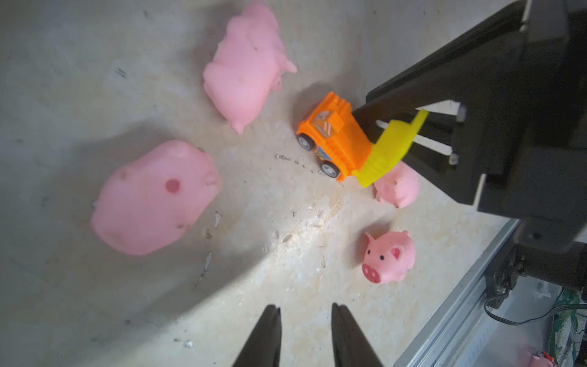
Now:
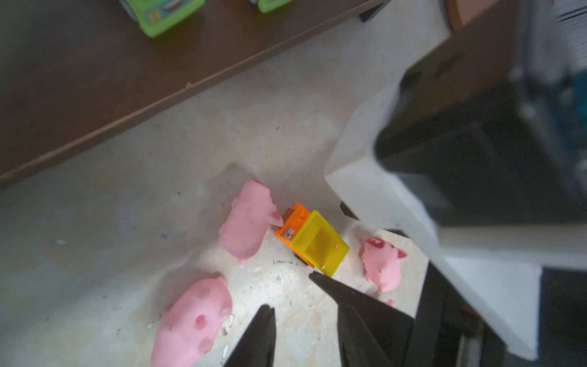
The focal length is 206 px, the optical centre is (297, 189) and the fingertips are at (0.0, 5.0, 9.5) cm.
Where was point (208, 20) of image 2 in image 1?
out of view
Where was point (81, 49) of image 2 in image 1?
out of view
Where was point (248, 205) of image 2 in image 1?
[251, 19]
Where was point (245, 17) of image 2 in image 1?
out of view
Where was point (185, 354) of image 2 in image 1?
[148, 222]
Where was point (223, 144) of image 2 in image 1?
out of view
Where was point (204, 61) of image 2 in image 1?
out of view
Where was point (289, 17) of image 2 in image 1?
out of view
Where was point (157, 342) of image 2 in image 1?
[102, 195]
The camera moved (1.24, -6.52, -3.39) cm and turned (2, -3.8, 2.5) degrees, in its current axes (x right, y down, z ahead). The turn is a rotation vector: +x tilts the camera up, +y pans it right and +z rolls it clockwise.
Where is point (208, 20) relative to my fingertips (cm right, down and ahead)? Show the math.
In image 1: out of view, so can't triangulate
Estimated depth: about 9.4 cm
Right of the camera: about -4.1 cm
Down from the camera: about -7.2 cm
Offset = (right, down, depth) - fingertips = (-4.1, -7.2, 9.4) - (0.0, 5.0, 9.5) = (-4.1, -12.2, -0.1) cm
If I closed now, would that point be between the fingertips? no
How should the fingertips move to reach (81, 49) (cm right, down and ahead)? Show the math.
In image 1: out of view, so can't triangulate
Estimated depth: about 7.7 cm
Right of the camera: about -8.1 cm
Down from the camera: about -4.9 cm
Offset = (right, down, depth) - fingertips = (-8.1, -4.9, 7.7) - (0.0, 5.0, 9.5) = (-8.1, -9.9, -1.8) cm
If I closed now, would that point be between the fingertips? no
